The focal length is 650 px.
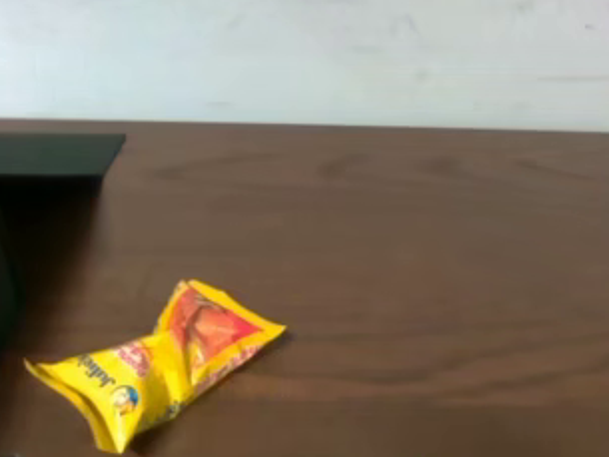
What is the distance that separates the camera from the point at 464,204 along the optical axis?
487mm

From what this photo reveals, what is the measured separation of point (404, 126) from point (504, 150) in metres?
0.10

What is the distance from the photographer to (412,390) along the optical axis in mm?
326

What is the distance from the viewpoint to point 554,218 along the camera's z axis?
469 mm

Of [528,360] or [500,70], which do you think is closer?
[528,360]

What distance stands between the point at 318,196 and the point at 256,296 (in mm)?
129

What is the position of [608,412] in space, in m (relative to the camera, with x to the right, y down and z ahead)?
(0.153, 0.092, 0.312)

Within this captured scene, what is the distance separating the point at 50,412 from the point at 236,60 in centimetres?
37.9

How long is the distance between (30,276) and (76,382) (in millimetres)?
146

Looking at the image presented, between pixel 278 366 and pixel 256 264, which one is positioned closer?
pixel 278 366

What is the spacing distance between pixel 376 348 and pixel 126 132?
34.8cm

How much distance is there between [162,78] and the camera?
61.6 cm

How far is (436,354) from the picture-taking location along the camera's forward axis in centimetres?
34.9

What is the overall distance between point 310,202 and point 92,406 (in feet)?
0.81

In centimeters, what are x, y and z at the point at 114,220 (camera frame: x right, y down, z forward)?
(-13.4, -0.5, 46.8)

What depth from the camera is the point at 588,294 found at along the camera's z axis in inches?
15.50

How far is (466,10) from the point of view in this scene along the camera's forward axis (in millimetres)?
566

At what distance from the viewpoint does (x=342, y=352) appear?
0.35 metres

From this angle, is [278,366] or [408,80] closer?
[278,366]

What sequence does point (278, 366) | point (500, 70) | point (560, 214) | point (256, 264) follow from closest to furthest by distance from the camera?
point (278, 366)
point (256, 264)
point (560, 214)
point (500, 70)

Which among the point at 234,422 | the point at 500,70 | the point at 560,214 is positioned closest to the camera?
the point at 234,422

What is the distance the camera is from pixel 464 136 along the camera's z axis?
1.949 feet

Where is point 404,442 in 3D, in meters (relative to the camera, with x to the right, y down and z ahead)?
(0.047, 0.101, 0.299)
